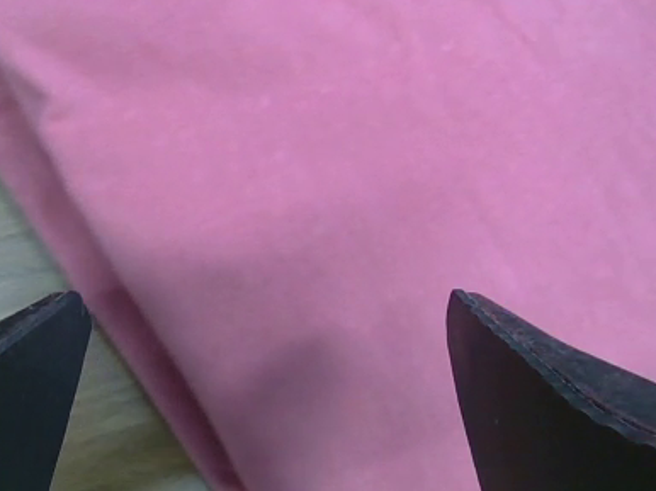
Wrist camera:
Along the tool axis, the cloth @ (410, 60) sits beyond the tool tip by 9.2 centimeters.
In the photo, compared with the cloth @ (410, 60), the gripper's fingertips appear lower.
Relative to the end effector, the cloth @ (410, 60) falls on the right.
